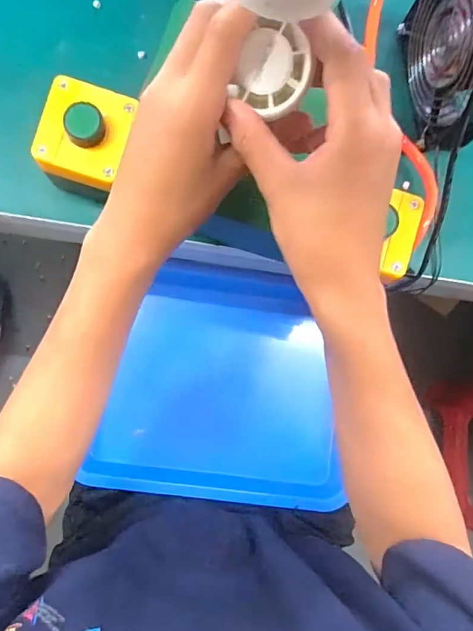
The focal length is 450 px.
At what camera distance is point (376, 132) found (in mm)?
244

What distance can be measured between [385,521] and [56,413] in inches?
10.33

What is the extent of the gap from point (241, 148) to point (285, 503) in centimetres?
38.5

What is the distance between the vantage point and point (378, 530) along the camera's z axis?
0.341m

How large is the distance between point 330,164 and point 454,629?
28.6 cm

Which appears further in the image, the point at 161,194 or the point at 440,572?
the point at 440,572

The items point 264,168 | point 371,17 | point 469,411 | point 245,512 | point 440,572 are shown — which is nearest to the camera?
point 264,168

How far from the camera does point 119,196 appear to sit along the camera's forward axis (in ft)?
0.940

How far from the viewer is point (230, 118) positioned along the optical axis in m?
0.265

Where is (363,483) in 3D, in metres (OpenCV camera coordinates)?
(0.097, 0.133, 0.341)

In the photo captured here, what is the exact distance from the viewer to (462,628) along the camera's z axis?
0.265m

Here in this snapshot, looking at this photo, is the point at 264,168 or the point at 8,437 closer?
the point at 264,168

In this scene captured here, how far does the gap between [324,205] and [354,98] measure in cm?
5.2

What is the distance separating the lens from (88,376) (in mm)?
328

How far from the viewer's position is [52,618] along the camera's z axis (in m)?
0.245

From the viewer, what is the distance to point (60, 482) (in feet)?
1.127

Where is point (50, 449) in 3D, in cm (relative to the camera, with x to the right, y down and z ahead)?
(-14.4, 10.5, 32.6)

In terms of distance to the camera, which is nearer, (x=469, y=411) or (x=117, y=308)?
(x=117, y=308)

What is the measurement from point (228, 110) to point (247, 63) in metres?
0.028

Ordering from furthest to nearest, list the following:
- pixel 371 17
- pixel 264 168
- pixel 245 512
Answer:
1. pixel 245 512
2. pixel 371 17
3. pixel 264 168

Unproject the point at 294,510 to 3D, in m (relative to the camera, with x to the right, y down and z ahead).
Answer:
(0.064, 0.219, 0.480)

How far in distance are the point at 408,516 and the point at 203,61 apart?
31.9 centimetres

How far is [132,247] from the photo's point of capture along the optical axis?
28.2cm
